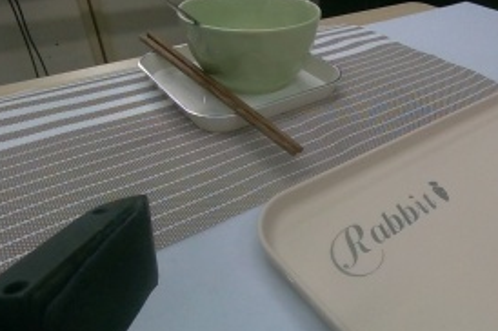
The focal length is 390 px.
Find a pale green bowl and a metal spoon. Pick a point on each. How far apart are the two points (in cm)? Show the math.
Pale green bowl: at (251, 39), depth ≈ 29.4 cm
Metal spoon: at (186, 15), depth ≈ 31.0 cm
Gap across the image ≈ 6.0 cm
Depth gap = 31.0 - 29.4 = 1.6 cm
Straight-line distance = √(gap across the image² + depth gap²) = √(6.0² + 1.6²) = 6.2 cm
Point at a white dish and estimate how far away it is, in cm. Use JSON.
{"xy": [313, 86], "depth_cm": 36.8}
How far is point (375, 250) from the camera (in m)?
0.215
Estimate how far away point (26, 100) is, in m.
0.333
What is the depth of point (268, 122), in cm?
27.5
